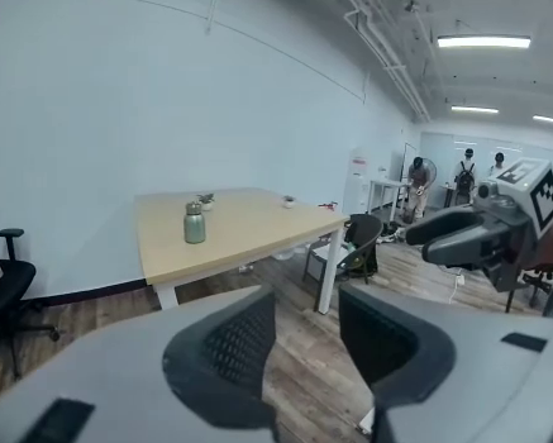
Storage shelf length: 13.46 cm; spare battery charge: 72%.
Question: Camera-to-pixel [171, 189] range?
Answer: 1.53 metres

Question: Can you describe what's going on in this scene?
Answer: A robot's gripper fingers fill the foreground of a room with pale walls and a wood-look floor, and another robotic gripper shows at the right. Ahead is a light wooden table with a few small items on it, with dark chairs nearby. Some people are standing at the far end of the room under bright ceiling lights.

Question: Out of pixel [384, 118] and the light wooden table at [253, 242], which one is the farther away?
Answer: pixel [384, 118]

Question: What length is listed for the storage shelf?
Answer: 13.46 cm

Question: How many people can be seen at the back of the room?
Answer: Three people can be seen there.

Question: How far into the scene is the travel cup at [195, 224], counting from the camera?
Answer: 0.73 metres

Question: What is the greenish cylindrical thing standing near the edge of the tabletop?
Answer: It looks like a green bottle or travel cup.

